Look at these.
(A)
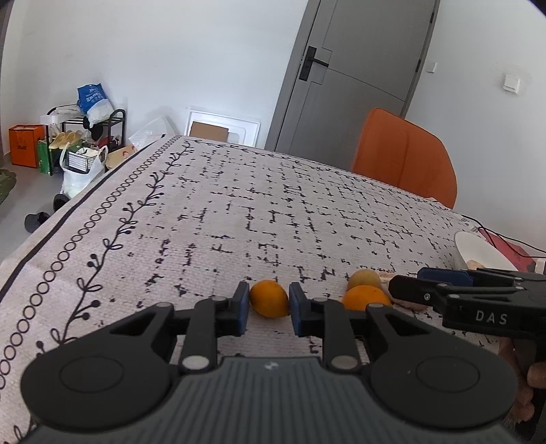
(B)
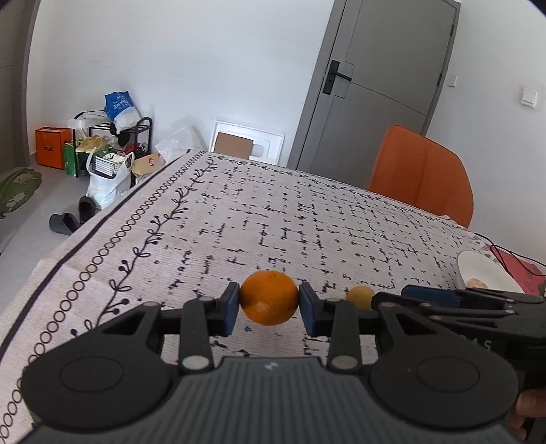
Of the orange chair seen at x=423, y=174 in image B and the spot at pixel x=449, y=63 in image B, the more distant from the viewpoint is the spot at pixel x=449, y=63 in image B.
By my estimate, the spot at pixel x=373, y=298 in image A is 6.2 inches from the camera.
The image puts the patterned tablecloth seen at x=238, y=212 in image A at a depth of 9.8 inches.
